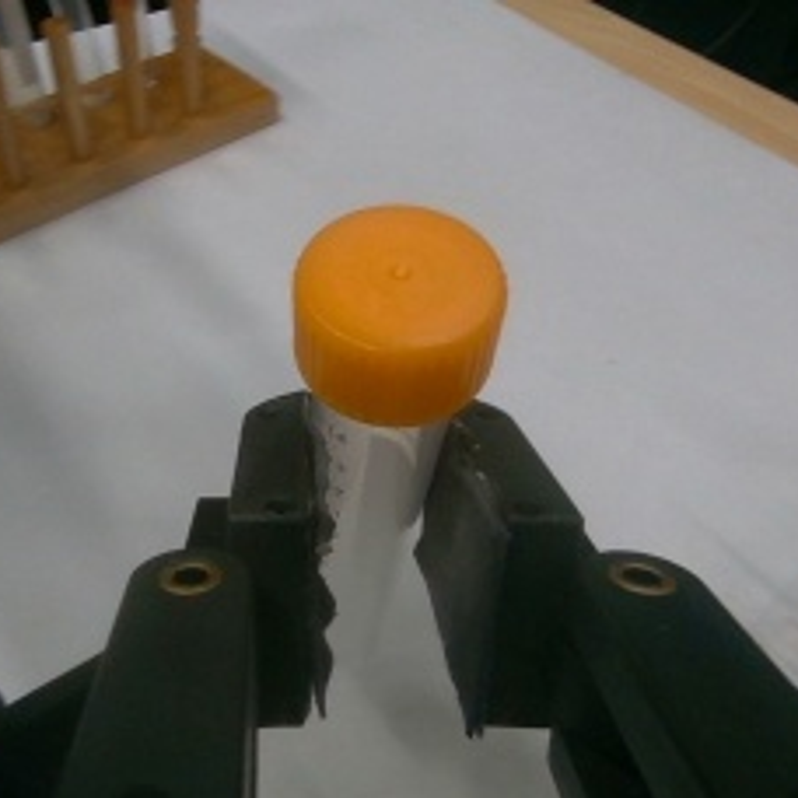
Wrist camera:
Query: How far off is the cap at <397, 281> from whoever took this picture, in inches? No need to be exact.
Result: 2 inches
